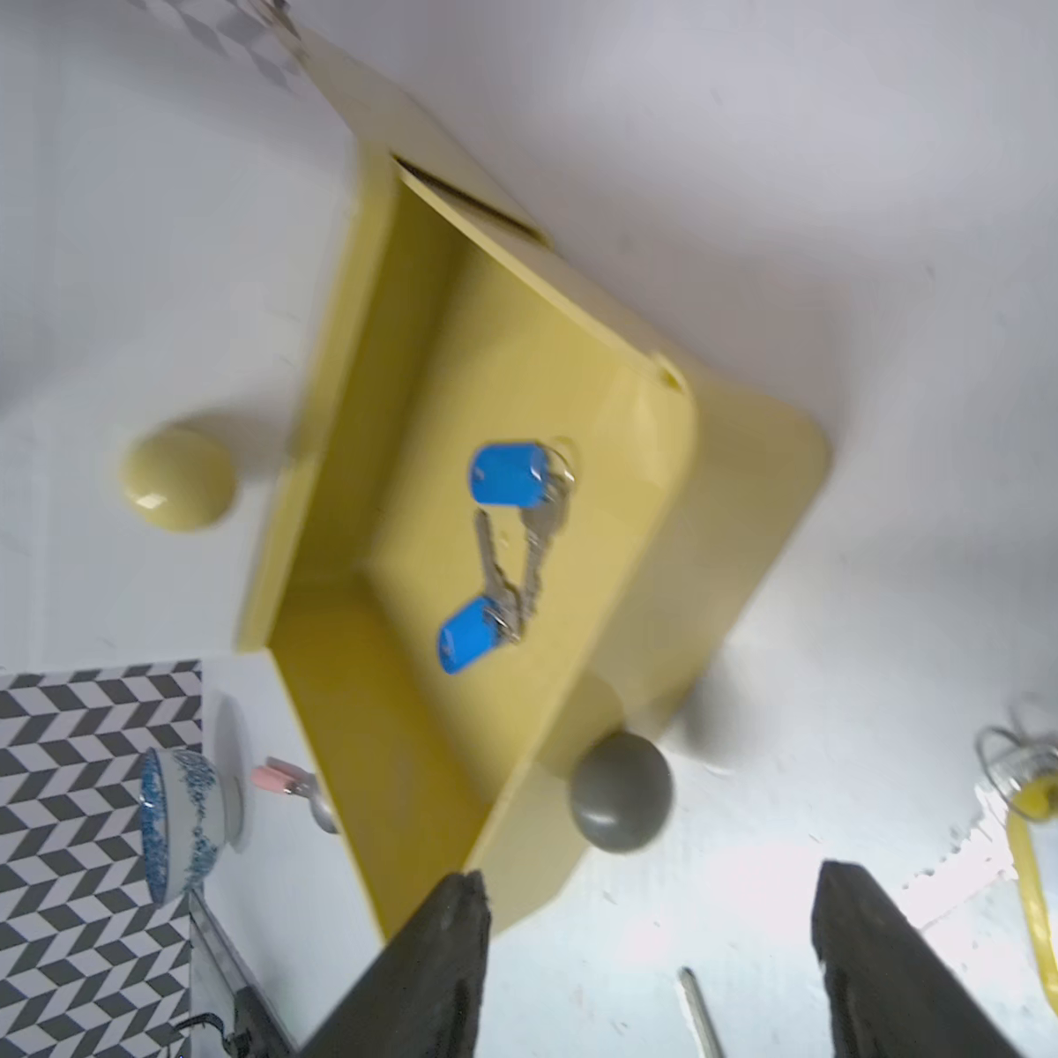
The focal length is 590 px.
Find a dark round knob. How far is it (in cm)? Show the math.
Position in the image: (618, 784)
Opposite edges: (578, 827), (666, 760)
Apparent span = sqrt((666 - 578)**2 + (827 - 760)**2) = 111 px
Actual span ~ 2.5 cm
Distance from the camera = focal length * actual span / apparent span = 590 * 2.5 / 111 = 13.3 cm
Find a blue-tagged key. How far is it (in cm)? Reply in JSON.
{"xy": [507, 468], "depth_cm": 21.7}
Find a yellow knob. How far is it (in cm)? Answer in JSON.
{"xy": [177, 468], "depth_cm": 16.0}
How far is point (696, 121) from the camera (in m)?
0.168
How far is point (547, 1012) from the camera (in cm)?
21.5
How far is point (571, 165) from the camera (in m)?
0.198
